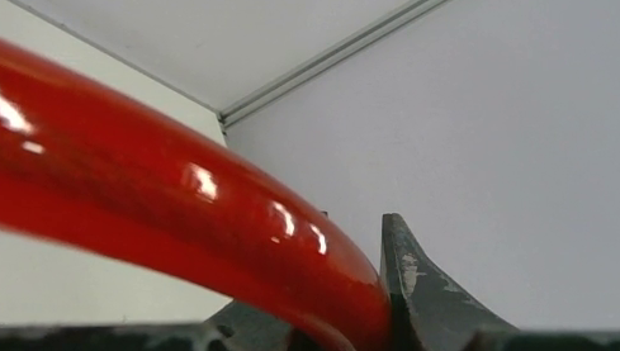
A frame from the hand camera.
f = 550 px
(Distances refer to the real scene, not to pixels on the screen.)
The distance separating pixel (x=365, y=93) and pixel (x=383, y=1) is roughly 17cm.
Seen from the camera, pixel (x=383, y=1) lies at a depth of 98cm.
The distance from the camera to pixel (x=550, y=169) is 86cm.
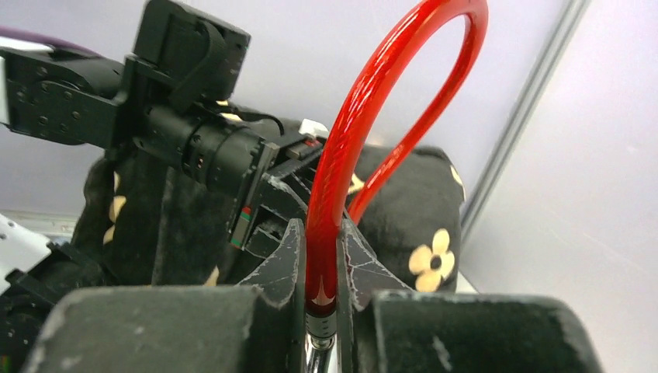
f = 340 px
The distance separating pixel (x=372, y=97) and pixel (x=399, y=253) is roughly 46cm.
Seen from the camera, pixel (x=334, y=54) lies at a depth of 62cm.
The distance from the camera to pixel (x=399, y=253) is 53cm.
